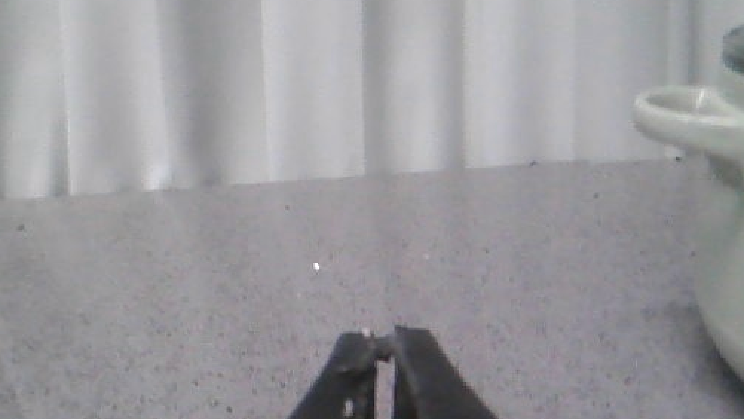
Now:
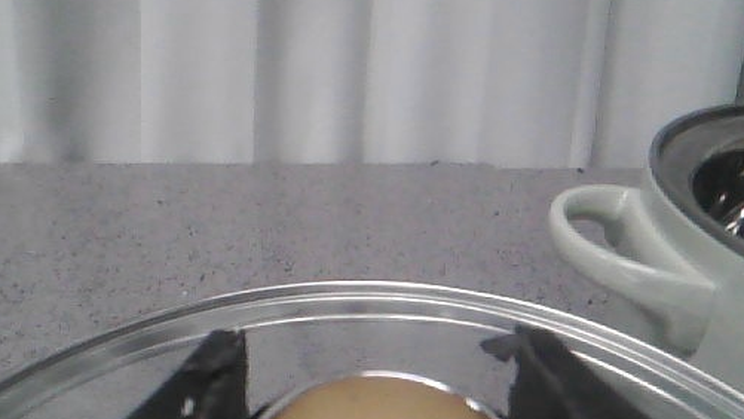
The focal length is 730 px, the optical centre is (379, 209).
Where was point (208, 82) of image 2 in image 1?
[323, 104]
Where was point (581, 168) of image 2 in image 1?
[678, 157]
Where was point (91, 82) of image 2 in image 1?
[224, 113]
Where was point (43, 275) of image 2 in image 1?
[197, 258]
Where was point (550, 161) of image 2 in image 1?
[646, 151]
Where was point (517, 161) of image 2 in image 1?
[614, 153]
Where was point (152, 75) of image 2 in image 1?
[275, 102]
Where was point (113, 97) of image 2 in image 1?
[243, 124]
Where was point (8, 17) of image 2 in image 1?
[156, 61]
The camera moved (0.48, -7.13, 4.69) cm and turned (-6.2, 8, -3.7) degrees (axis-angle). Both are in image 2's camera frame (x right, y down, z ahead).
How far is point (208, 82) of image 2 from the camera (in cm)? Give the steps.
Match in image 1: (323, 104)
Lens distortion: small
Corrected for the turn = (323, 104) rotated by (6.2, -8, 3.7) degrees = (226, 12)
Shift in y = 12 − 82 = -70 px
Pixels from centre = 12 − 209 = -197 px
Depth = (focal length × move down − pixels from centre × move ahead) / shift = (730 × (-7.13) − (-197) × 4.69) / (-70) = (-5204.9 − (-923.93)) / (-70) = -4280.97 / (-70) = 61.2 cm
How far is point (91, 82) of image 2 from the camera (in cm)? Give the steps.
Match in image 1: (224, 113)
Lens distortion: small
Corrected for the turn = (224, 113) rotated by (6.2, -8, 3.7) degrees = (118, 11)
Shift in y = 11 − 82 = -71 px
Pixels from centre = 11 − 209 = -198 px
Depth = (focal length × move down − pixels from centre × move ahead) / shift = (730 × (-7.13) − (-198) × 4.69) / (-71) = (-5204.9 − (-928.62)) / (-71) = -4276.28 / (-71) = 60.2 cm
